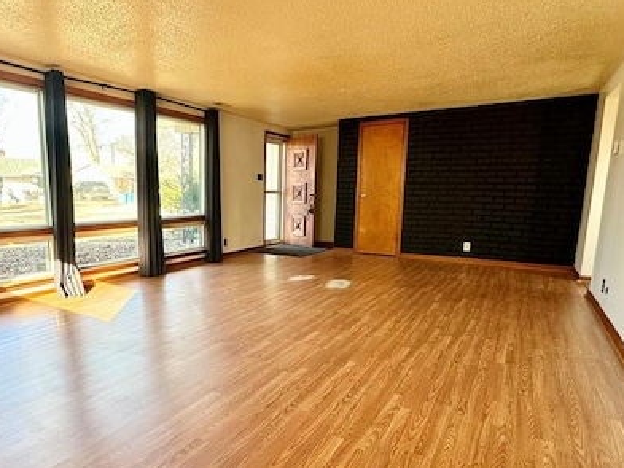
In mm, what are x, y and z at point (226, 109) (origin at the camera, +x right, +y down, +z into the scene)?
(-1387, -1930, 6481)

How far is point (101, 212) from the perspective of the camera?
15.5ft

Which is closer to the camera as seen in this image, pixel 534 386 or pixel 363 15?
pixel 534 386

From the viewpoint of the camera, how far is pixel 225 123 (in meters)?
6.80

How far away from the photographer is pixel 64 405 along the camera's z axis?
1.97m

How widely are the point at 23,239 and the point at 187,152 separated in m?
2.89

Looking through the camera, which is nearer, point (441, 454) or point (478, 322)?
point (441, 454)

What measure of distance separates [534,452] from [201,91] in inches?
192

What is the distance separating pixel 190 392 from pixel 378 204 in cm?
580

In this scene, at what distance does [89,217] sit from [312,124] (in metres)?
4.90

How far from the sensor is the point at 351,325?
3.60m

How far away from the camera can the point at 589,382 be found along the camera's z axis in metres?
2.79

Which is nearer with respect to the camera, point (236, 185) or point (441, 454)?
point (441, 454)

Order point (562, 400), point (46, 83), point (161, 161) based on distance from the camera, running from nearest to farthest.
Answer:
point (562, 400) → point (46, 83) → point (161, 161)

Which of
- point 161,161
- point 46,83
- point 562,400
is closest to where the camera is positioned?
point 562,400

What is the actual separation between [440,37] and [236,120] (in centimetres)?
408

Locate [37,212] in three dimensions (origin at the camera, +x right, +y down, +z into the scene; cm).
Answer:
(-295, -24, 401)

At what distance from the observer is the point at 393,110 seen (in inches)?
279

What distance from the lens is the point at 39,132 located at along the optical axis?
3998mm

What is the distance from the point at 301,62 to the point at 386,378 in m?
3.01

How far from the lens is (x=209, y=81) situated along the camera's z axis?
4.75 m

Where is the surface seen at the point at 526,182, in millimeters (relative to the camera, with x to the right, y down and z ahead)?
(2950, -706, 6745)

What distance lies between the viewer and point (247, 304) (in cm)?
406
